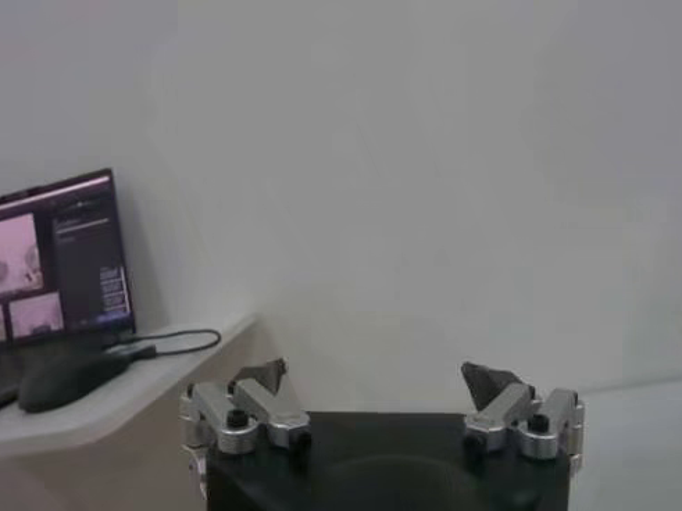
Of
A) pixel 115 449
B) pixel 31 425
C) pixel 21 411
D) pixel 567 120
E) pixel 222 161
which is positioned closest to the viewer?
pixel 31 425

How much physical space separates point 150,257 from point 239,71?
0.319 metres

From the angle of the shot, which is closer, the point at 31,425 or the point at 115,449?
the point at 31,425

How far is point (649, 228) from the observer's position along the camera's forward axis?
569mm

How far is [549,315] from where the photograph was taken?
1.990 feet

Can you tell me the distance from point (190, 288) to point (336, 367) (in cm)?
26.1

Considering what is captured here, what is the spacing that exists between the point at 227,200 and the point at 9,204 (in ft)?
1.253

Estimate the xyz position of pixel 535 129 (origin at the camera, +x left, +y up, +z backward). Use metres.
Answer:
(-0.253, 0.163, -0.589)

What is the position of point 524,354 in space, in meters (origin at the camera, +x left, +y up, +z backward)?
(-0.253, -0.136, -0.618)

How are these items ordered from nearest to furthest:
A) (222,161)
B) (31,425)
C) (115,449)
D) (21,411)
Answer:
(31,425) < (21,411) < (222,161) < (115,449)

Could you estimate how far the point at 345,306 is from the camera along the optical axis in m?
0.671

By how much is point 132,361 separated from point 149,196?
30.1cm

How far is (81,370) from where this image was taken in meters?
0.451

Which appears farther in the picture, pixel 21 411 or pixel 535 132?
pixel 535 132

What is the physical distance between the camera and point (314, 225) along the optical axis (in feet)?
2.198

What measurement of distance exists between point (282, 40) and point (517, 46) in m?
0.319

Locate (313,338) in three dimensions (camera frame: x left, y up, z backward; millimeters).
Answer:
(41, -124, -688)

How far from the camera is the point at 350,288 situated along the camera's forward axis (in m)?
0.667

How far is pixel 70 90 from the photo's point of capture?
0.742 meters

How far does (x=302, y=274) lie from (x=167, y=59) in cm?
38.1

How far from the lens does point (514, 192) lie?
60.2cm

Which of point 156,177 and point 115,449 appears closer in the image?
point 156,177

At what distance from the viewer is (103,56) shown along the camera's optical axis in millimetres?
722
